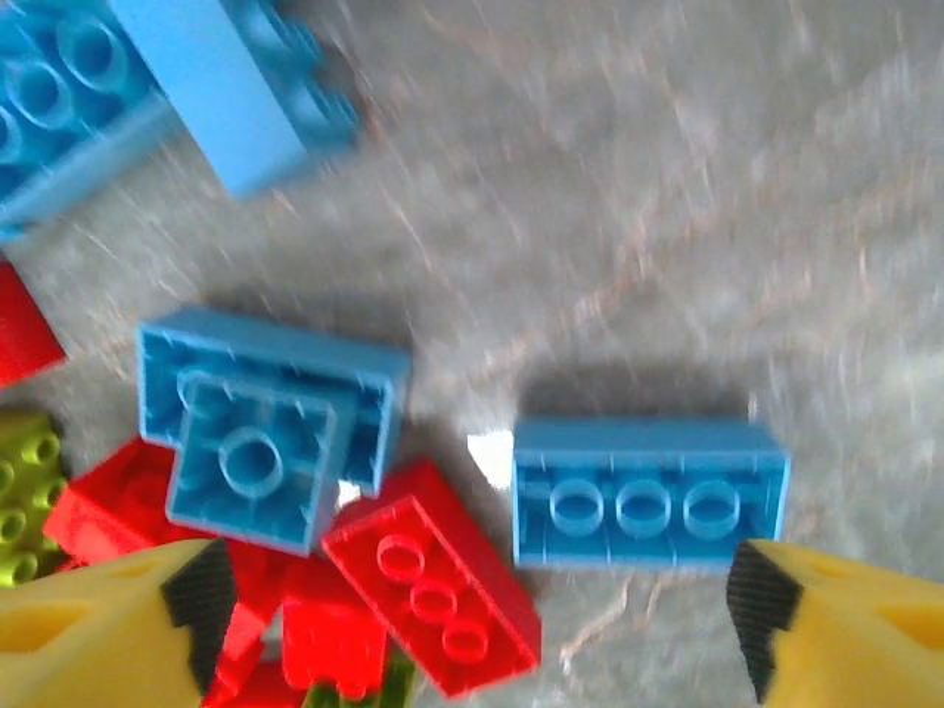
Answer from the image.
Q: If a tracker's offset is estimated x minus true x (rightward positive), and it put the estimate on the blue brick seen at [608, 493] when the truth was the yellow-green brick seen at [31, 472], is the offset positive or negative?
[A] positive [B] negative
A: [A] positive
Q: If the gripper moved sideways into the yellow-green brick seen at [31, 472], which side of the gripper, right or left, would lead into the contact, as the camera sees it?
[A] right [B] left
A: [B] left
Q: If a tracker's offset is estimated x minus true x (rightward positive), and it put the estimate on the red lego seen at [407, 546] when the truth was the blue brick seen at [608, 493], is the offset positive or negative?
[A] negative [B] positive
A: [A] negative
